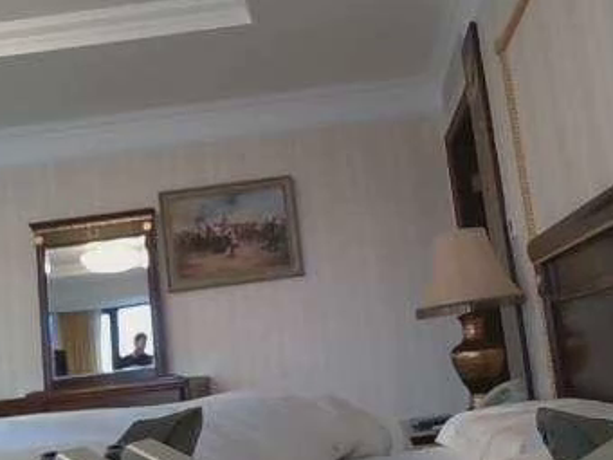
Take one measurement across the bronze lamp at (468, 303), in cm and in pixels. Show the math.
Physical size ~ 51.9 cm
Endpoints: (434, 245), (503, 362)
Size in pixels = sqrt((503 - 434)**2 + (362 - 245)**2) = 136 px
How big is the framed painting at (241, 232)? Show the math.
Physical size ~ 76.8 cm
Endpoints: (165, 242), (296, 225)
Size in pixels = sqrt((296 - 165)**2 + (242 - 225)**2) = 132 px
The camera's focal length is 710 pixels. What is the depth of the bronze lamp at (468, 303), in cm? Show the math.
Depth = focal length * physical size / size in pixels = 710 * 51.9 / 136 = 270.9 cm
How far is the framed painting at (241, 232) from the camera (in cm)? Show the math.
Depth = focal length * physical size / size in pixels = 710 * 76.8 / 132 = 413.1 cm
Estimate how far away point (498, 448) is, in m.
1.51
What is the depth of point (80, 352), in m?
4.04
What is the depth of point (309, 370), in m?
4.01
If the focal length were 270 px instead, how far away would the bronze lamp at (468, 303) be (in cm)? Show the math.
Depth = focal length * physical size / size in pixels = 270 * 51.9 / 136 = 103.0 cm
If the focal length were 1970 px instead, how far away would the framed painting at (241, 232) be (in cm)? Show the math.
Depth = focal length * physical size / size in pixels = 1970 * 76.8 / 132 = 1146.2 cm
